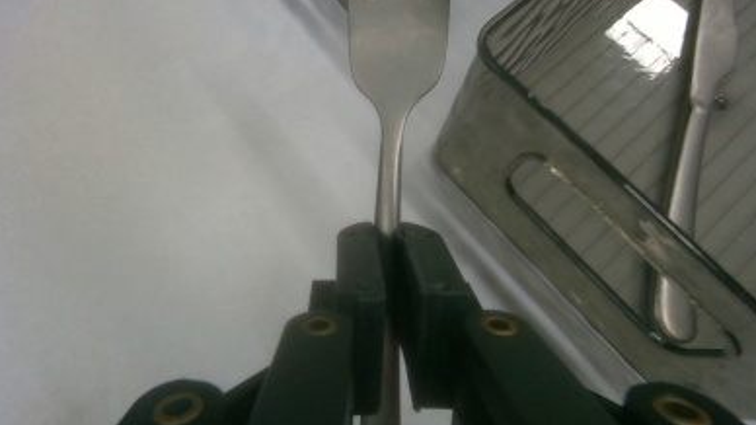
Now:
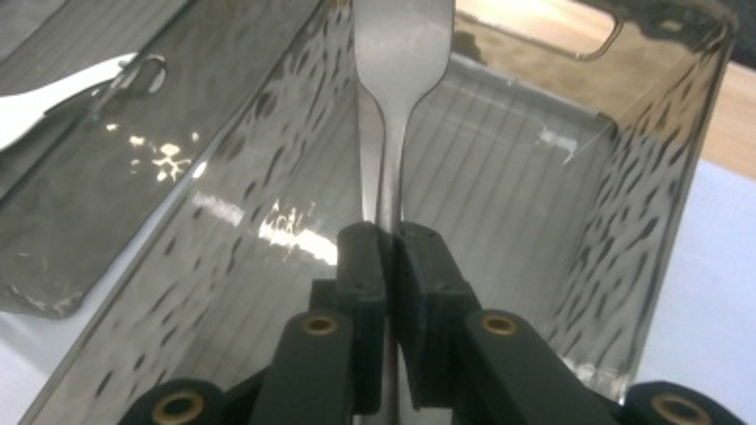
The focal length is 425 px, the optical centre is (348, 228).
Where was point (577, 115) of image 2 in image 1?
out of view
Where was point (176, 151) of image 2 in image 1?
out of view
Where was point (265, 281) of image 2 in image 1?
[575, 76]
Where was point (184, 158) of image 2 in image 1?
out of view
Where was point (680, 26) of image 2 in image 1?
out of view
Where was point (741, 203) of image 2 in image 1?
out of view
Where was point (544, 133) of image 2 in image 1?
out of view
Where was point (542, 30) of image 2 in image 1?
out of view
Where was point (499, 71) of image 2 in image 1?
out of view
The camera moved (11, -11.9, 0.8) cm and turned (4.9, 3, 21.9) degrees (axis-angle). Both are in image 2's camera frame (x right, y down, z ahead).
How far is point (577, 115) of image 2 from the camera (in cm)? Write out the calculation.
Same point in image 1: out of view, so can't triangulate
Depth ≈ 24.0 cm
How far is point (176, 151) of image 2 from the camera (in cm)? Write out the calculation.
Same point in image 1: out of view, so can't triangulate
Depth ≈ 21.4 cm
